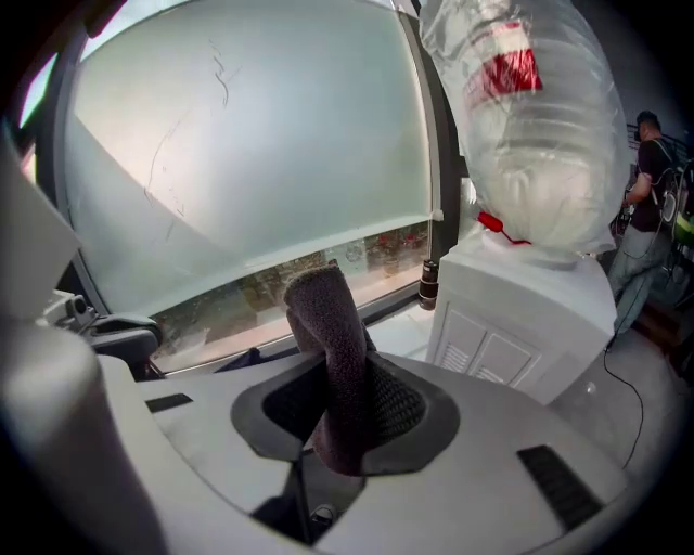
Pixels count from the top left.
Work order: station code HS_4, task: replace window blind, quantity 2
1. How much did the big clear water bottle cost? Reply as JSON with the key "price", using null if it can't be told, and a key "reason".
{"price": null, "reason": "The photo doesn't show what the bottle cost."}
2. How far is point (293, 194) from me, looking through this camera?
About 0.510m.
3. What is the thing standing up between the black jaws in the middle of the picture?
It is a dark, fuzzy piece of cloth, like a towel.
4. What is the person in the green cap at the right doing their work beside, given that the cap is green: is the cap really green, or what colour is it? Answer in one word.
Black
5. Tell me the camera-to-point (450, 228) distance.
About 0.725m.
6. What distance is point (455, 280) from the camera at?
About 0.242m.
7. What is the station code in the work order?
The station code is HS_4.
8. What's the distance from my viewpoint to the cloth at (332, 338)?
About 0.092m.
